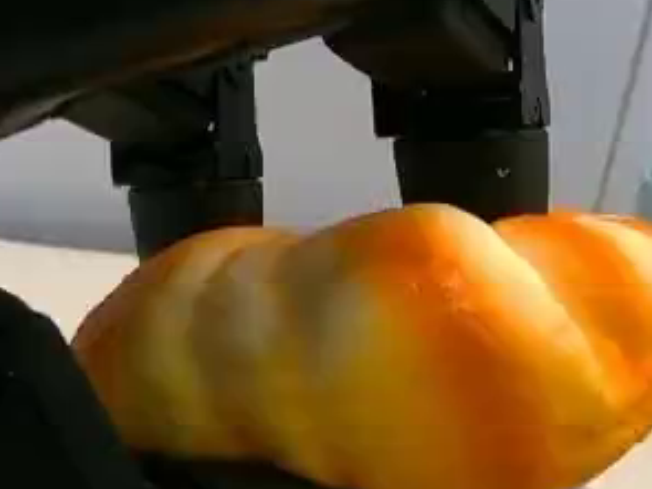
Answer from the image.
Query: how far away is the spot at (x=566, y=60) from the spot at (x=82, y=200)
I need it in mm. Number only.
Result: 259
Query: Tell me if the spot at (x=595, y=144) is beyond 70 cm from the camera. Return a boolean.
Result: False
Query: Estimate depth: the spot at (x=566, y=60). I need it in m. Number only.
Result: 0.436
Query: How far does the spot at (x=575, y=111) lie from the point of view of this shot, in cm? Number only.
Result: 44.6
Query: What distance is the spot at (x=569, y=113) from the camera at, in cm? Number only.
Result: 44.7
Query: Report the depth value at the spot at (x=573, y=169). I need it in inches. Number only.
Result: 18.0
